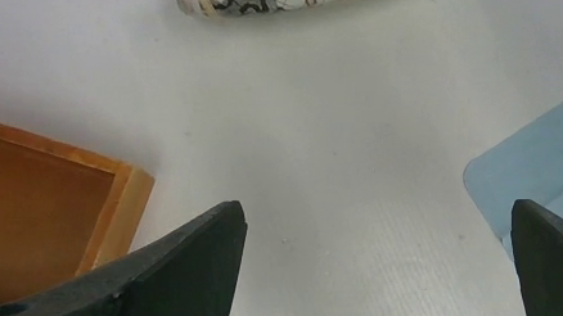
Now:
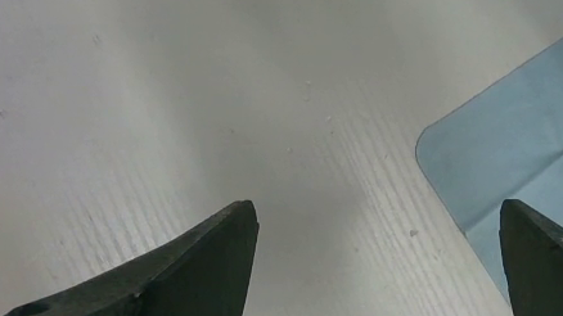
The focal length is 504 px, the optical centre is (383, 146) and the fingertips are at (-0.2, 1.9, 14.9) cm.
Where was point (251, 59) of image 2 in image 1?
[349, 105]
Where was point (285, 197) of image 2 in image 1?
[368, 205]
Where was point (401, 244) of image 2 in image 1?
[453, 245]
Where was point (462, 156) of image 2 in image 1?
[498, 181]
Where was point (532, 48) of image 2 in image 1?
[551, 103]
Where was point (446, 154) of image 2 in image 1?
[486, 179]
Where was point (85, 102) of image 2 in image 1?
[239, 129]
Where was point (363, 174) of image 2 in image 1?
[425, 191]
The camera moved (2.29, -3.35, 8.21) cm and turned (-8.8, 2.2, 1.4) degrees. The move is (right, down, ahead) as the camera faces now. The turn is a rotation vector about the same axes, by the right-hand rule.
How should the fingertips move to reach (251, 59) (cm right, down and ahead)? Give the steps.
Match in image 1: (349, 105)
Lens distortion: small
Without the rotation = (349, 105) rotated by (8.8, -2.2, -1.4) degrees = (326, 26)
Shift in x = 326 − 251 = 75 px
Pixels from centre = 326 − 383 = -57 px
Depth = (focal length × move right − pixels from centre × move ahead) / shift = (504 × 2.29 − (-57) × 8.21) / 75 = (1154.16 − (-467.97)) / 75 = 1622.13 / 75 = 21.6 cm
Right of the camera = (x − centre x) × depth / focal length = (251 − 383) × 21.6 / 504 = -5.7 cm
Down from the camera = (y − centre y) × depth / focal length = (59 − 146) × 21.6 / 504 = -3.7 cm
Offset = (right, down, depth) − fingertips = (-5.7, -3.7, 21.6) − (-0.2, 1.9, 14.9) = (-5.5, -5.6, 6.7) cm
Would closing now pinch that exact spot? no
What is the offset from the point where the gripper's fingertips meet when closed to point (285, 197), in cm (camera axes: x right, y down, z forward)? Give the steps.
Match in image 1: (368, 205)
Lens distortion: small
Without the rotation = (368, 205) rotated by (8.8, -2.2, -1.4) degrees = (349, 128)
Shift in y = 128 − 197 = -69 px
Pixels from centre = 128 − 146 = -18 px
Depth = (focal length × move down − pixels from centre × move ahead) / shift = (504 × (-3.35) − (-18) × 8.21) / (-69) = (-1688.4 − (-147.78)) / (-69) = -1540.62 / (-69) = 22.3 cm
Right of the camera = (x − centre x) × depth / focal length = (285 − 383) × 22.3 / 504 = -4.3 cm
Down from the camera = (y − centre y) × depth / focal length = (197 − 146) × 22.3 / 504 = 2.3 cm
Offset = (right, down, depth) − fingertips = (-4.3, 2.3, 22.3) − (-0.2, 1.9, 14.9) = (-4.1, 0.4, 7.4) cm
Would closing now pinch that exact spot? no
